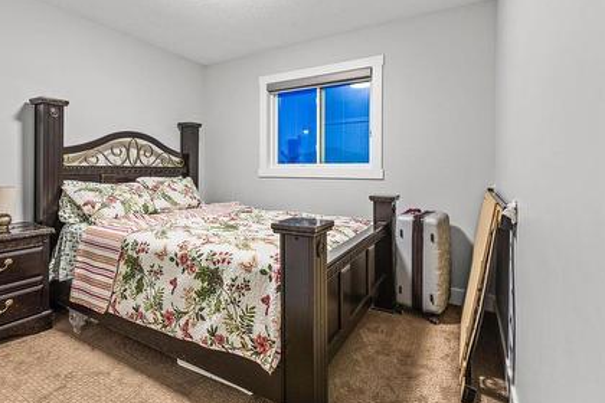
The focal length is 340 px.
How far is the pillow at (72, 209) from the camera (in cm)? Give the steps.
Edges: (60, 195), (86, 222)
True size ≈ 28.7 cm
Size in the image = √((86 - 60)² + (222 - 195)²) = 37 px
Depth = focal length × true size / size in the image = 340 × 28.7 / 37 = 263.7 cm
